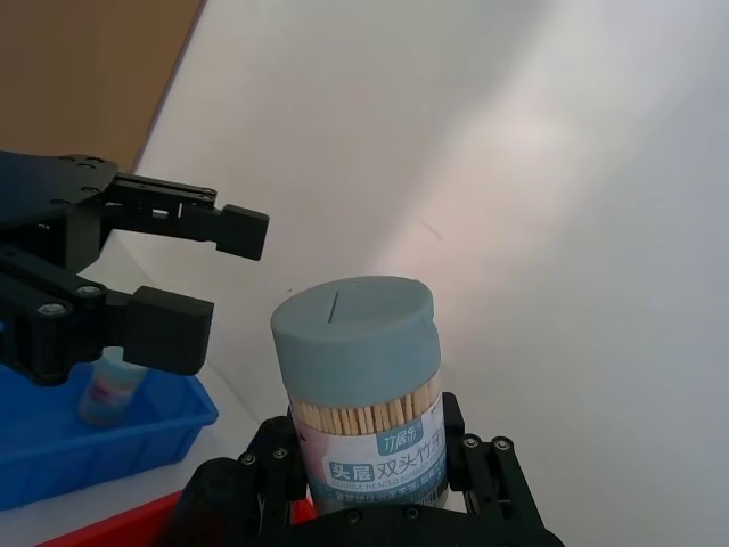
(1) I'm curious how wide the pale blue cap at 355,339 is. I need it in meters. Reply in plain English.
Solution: My estimate is 0.042 m.
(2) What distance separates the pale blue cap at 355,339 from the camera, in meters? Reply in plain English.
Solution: That's 0.105 m.
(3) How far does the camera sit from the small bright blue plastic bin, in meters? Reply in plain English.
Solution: 0.352 m.
